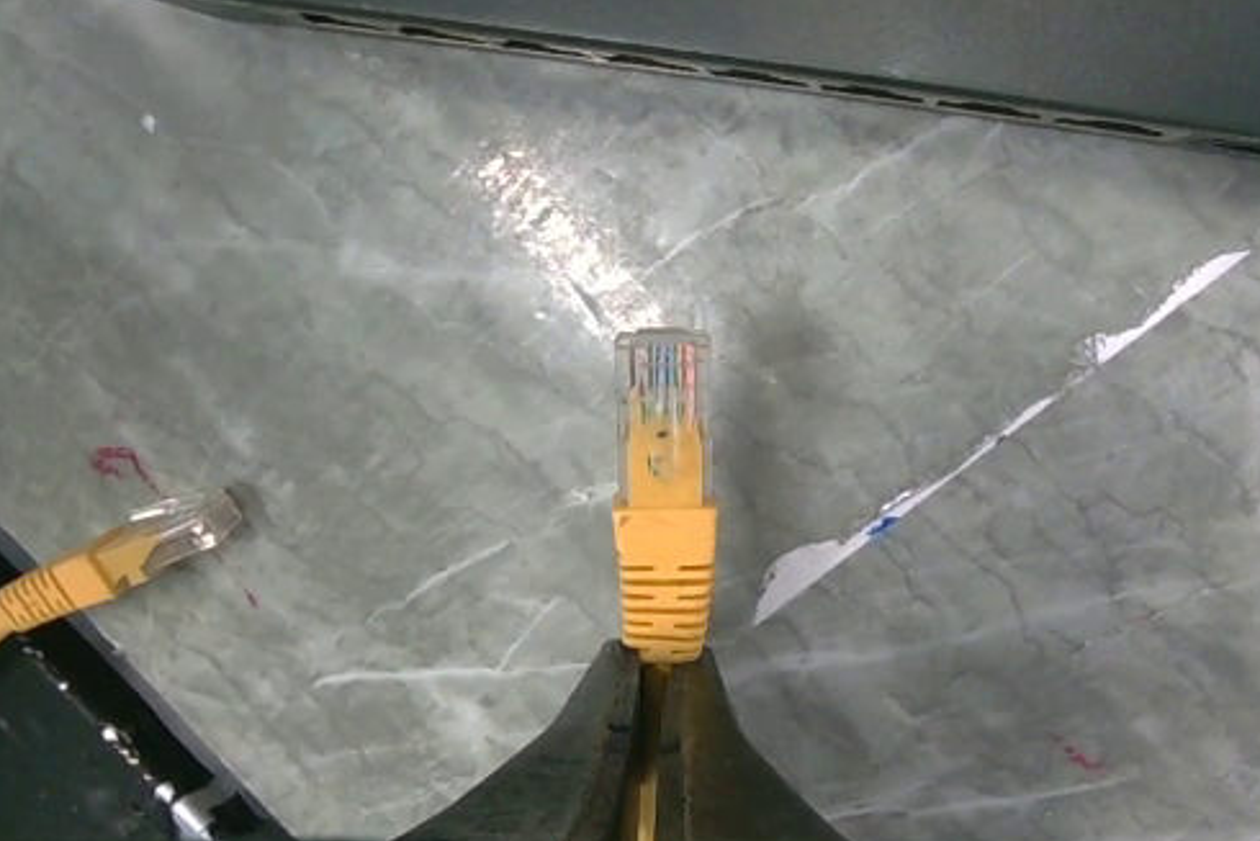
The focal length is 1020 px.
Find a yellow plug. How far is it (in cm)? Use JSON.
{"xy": [664, 515], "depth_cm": 12.6}
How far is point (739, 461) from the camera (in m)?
0.16
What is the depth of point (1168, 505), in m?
0.14
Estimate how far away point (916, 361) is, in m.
0.15
